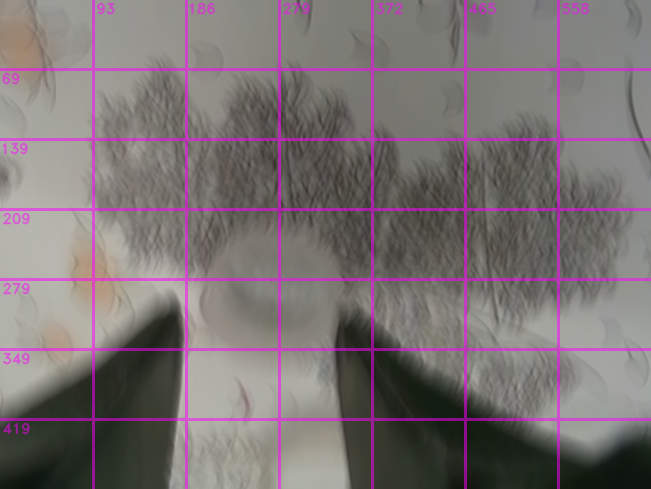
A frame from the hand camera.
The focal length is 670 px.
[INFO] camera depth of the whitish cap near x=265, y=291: 16 centimetres
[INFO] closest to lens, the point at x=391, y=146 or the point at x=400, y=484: the point at x=400, y=484
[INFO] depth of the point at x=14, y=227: 16 centimetres
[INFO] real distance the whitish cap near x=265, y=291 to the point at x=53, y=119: 6 centimetres
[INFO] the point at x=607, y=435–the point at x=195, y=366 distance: 11 centimetres
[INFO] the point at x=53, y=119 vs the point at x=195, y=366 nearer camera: the point at x=53, y=119
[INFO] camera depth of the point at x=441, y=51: 13 centimetres
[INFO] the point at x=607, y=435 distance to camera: 18 centimetres
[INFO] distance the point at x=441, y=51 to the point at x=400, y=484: 9 centimetres
